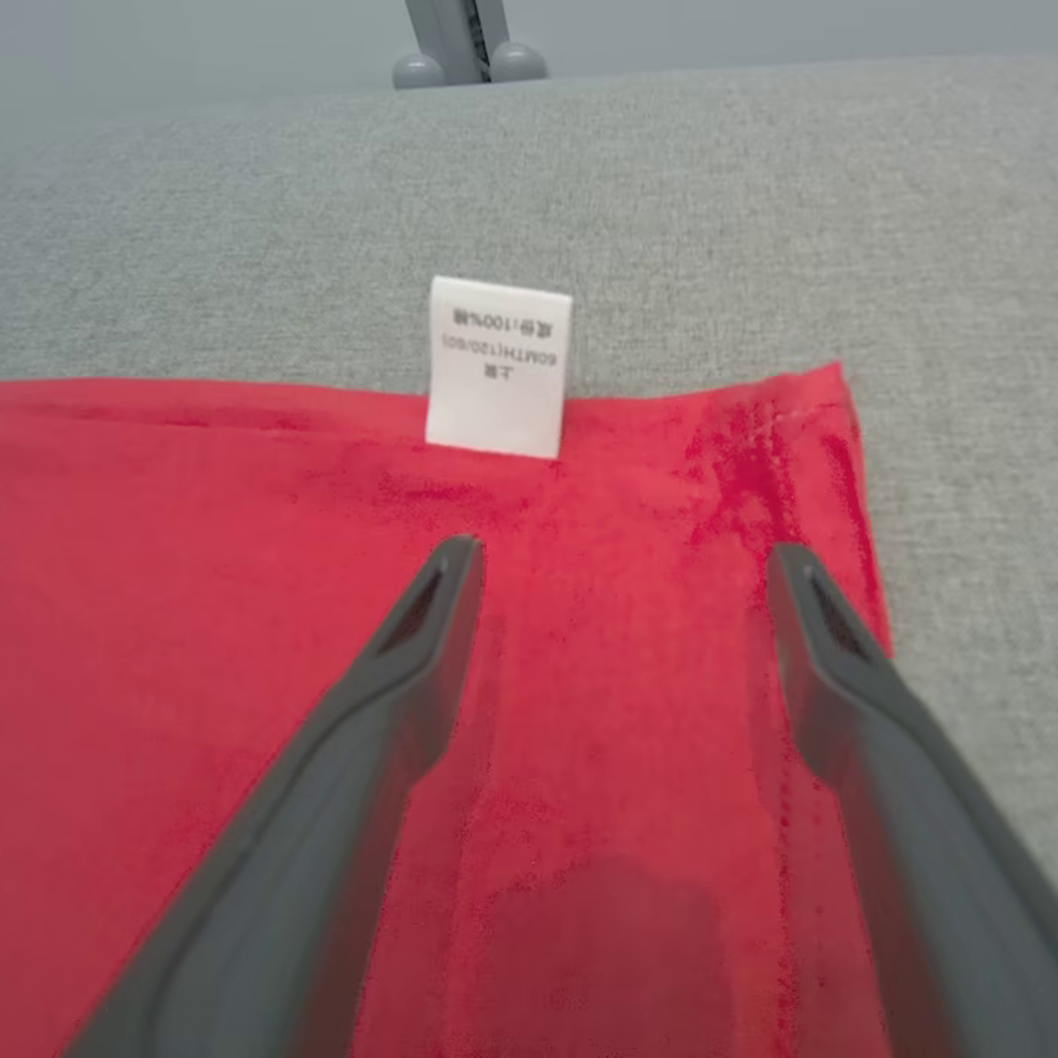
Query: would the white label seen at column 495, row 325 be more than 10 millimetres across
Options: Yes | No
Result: Yes
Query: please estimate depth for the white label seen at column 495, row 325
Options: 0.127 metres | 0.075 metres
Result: 0.127 metres
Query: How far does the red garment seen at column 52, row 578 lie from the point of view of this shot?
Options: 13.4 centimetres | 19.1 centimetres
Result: 13.4 centimetres
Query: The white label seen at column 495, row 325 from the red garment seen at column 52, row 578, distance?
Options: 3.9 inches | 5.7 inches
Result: 3.9 inches
